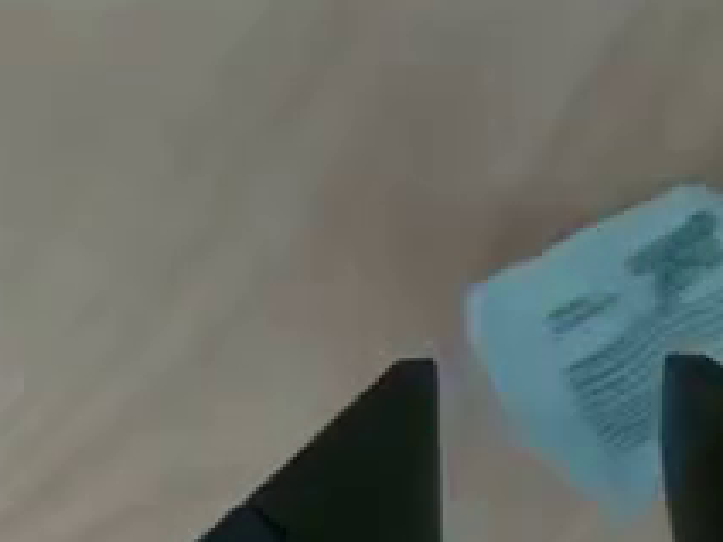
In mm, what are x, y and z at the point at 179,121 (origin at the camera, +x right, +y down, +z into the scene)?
(-21, -18, 130)

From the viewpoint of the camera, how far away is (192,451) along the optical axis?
0.473ft

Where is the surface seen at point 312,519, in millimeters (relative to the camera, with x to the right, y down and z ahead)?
(-3, 16, 73)

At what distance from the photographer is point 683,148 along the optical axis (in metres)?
0.133

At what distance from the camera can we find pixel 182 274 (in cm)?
13.6

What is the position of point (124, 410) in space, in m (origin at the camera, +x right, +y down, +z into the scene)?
(-0.029, 0.017, 0.142)

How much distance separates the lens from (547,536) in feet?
0.492

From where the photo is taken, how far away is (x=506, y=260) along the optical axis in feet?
0.450

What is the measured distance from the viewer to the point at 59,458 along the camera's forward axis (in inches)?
5.66

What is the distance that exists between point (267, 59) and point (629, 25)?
0.043 meters

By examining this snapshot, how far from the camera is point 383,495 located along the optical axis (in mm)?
77

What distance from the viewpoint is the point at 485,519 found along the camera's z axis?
0.149 metres

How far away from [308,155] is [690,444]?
58 mm

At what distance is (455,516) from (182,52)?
7.0cm

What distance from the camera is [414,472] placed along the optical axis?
8.3cm

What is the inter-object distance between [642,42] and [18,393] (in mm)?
87

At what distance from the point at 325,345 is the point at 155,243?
0.080 ft

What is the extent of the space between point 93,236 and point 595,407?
2.51 inches

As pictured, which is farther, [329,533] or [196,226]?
[196,226]

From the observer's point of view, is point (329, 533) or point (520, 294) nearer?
point (329, 533)
